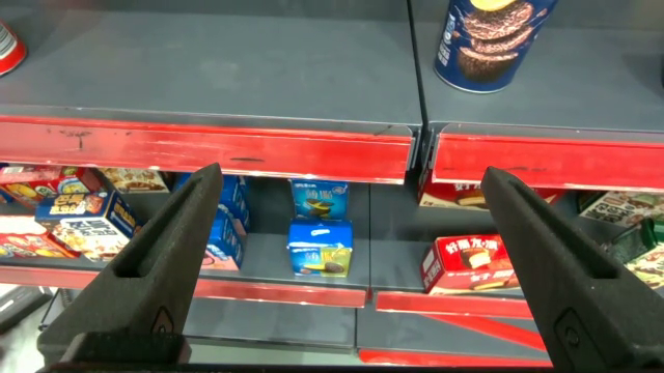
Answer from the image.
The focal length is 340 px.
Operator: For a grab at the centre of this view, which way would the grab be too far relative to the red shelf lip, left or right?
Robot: Left.
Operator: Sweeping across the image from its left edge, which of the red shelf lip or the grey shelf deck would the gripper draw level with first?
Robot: The grey shelf deck.
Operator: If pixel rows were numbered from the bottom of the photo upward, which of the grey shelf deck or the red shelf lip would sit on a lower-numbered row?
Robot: The red shelf lip.
